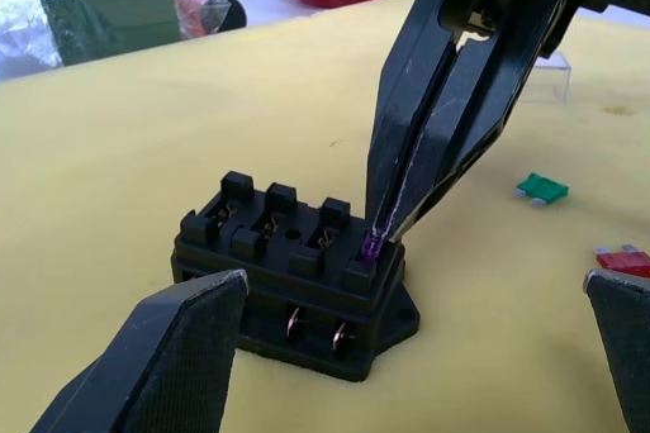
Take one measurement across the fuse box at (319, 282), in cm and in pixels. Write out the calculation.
Real size: about 7.6 cm
Opposite edges: (174, 239), (417, 312)
Size in pixels = sqrt((417 - 174)^2 + (312 - 239)^2) = 254 px
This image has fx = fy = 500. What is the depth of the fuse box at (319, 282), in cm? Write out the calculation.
Depth = focal length * real size / size in pixels = 500 * 7.6 / 254 = 15.0 cm
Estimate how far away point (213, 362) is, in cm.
8.4
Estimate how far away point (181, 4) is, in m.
0.518
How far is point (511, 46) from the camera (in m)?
0.120
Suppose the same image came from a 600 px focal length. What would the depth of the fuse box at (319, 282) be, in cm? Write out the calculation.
Depth = focal length * real size / size in pixels = 600 * 7.6 / 254 = 18.0 cm
